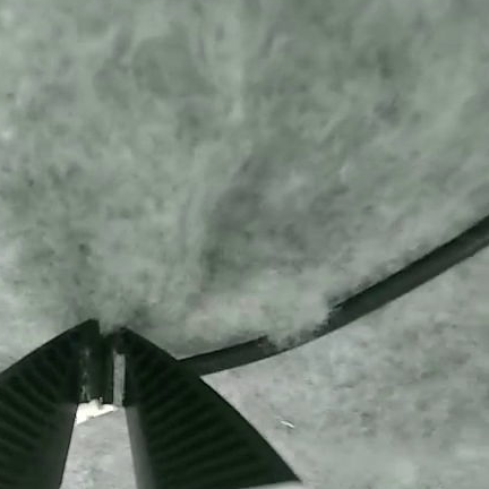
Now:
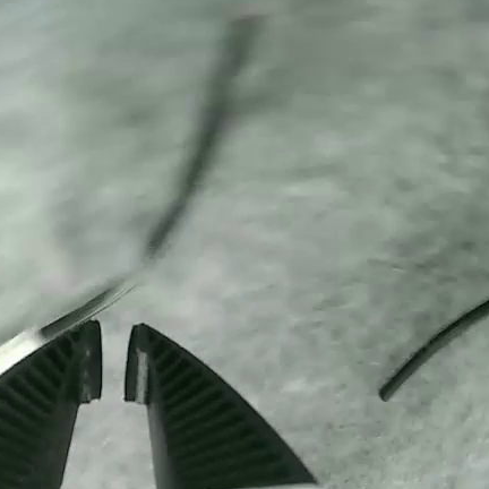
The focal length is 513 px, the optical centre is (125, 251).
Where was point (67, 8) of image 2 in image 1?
out of view
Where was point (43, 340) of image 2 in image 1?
hidden
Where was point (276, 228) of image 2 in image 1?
out of view
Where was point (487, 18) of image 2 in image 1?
out of view
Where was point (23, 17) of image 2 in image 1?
out of view
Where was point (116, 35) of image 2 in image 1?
out of view
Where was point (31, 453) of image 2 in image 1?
on the gripper
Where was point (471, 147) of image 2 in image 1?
out of view
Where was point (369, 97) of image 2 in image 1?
out of view
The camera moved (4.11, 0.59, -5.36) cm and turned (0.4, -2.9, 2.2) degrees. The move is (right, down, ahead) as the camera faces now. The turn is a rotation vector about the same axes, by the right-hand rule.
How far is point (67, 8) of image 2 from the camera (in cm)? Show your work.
Same point in image 1: out of view, so can't triangulate
Depth ~ 13.3 cm
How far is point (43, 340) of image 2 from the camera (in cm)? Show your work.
Same point in image 1: hidden, so can't triangulate
Depth ~ 19.4 cm
